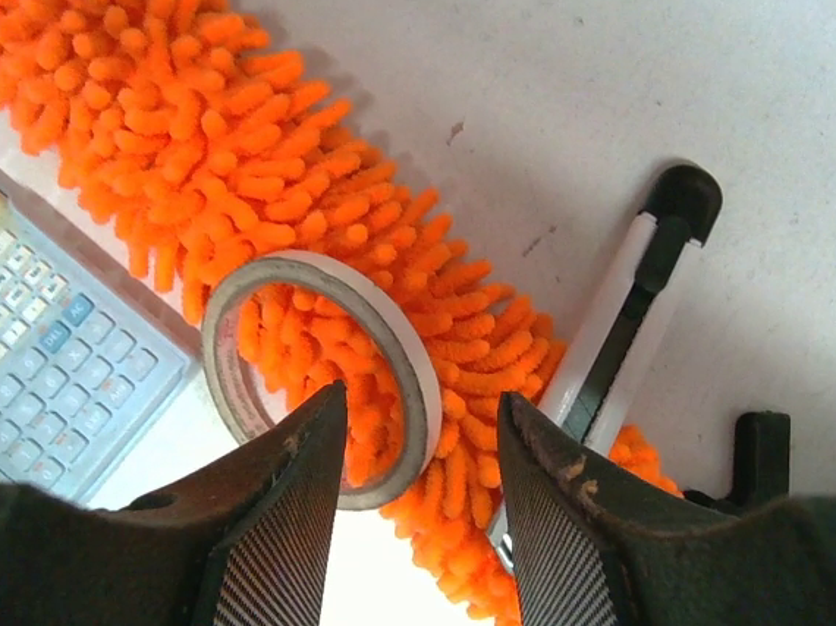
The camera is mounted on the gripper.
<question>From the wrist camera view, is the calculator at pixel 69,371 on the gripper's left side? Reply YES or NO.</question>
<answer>YES</answer>
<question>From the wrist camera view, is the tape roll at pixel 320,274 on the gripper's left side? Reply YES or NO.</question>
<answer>YES</answer>
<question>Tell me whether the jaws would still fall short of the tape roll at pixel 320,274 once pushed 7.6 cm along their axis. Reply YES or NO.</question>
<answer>NO</answer>
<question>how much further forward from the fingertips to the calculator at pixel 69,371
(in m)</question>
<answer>0.042</answer>
